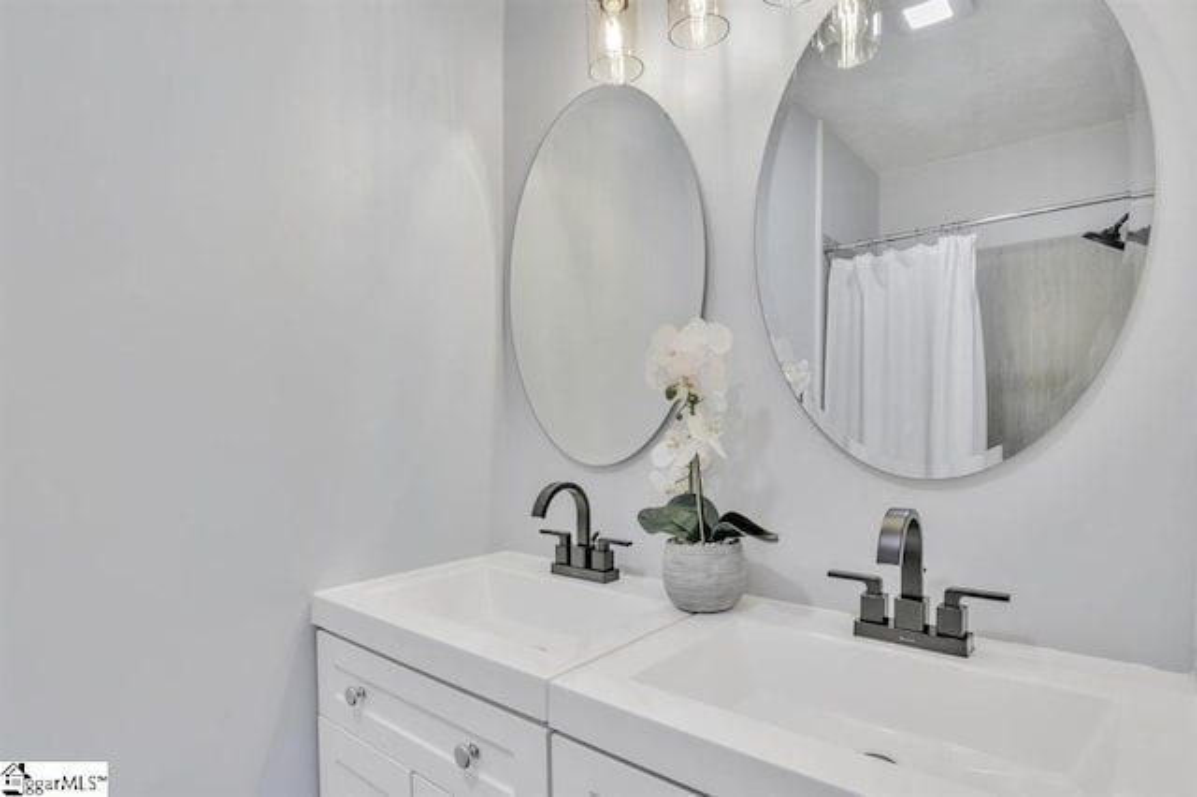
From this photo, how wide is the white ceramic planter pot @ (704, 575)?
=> 11.4 centimeters
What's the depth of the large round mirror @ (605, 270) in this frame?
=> 137.4 centimeters
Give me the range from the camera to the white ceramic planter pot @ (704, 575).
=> 106.5 centimeters
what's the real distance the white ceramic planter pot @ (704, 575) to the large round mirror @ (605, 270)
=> 56.1 centimeters
